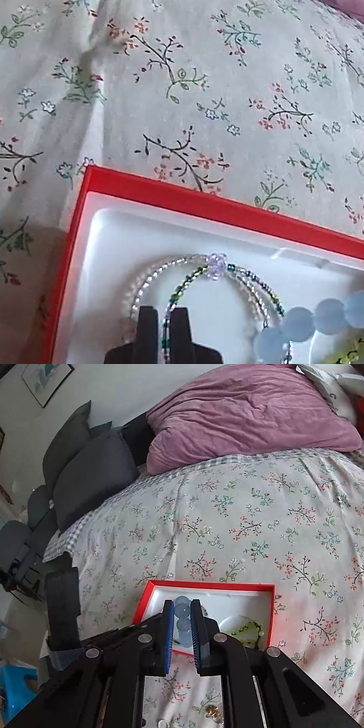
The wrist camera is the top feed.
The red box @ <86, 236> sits 13cm from the camera.
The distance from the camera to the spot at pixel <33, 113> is 19cm.
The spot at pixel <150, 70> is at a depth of 23cm.
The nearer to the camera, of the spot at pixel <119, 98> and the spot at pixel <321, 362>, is the spot at pixel <321, 362>.
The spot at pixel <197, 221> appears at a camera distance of 15cm.
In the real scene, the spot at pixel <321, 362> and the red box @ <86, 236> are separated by 11cm, point to point.
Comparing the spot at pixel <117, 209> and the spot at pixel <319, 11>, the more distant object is the spot at pixel <319, 11>.
